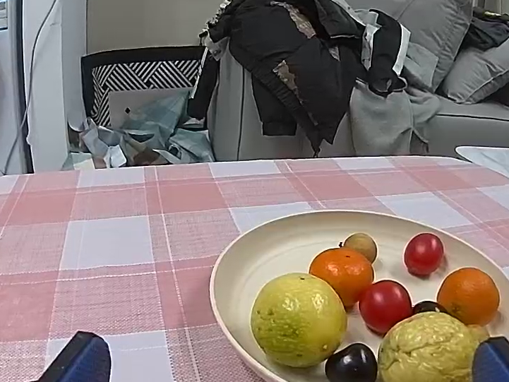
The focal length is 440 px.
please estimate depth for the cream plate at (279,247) 0.311 metres
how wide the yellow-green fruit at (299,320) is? 0.045 metres
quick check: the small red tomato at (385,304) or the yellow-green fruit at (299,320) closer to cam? the yellow-green fruit
